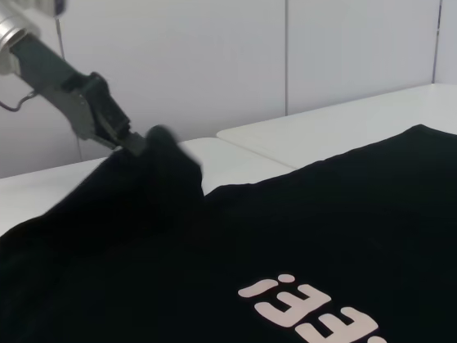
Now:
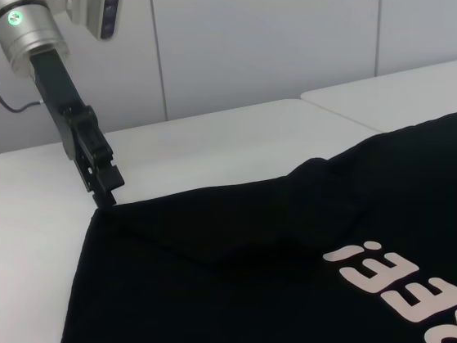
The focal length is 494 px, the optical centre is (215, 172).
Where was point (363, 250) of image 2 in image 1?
[277, 283]
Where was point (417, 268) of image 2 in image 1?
[329, 299]
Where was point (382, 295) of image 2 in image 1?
[296, 328]
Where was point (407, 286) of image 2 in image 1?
[320, 318]
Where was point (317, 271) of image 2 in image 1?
[232, 308]
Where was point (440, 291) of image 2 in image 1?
[352, 321]
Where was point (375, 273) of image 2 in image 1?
[289, 307]
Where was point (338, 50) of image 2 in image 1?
[250, 90]
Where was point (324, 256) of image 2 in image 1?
[240, 292]
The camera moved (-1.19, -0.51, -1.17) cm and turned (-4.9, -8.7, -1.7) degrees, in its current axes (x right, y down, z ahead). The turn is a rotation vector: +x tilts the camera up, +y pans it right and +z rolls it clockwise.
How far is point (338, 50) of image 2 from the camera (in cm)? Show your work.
Match in image 1: (250, 90)
Lens distortion: small
Without the rotation = (250, 90) rotated by (4.9, 8.7, 1.7) degrees = (331, 46)
Disparity in x = 331 − 338 = -7 px, too small to triangulate
Depth by eye ≈ 88.3 cm
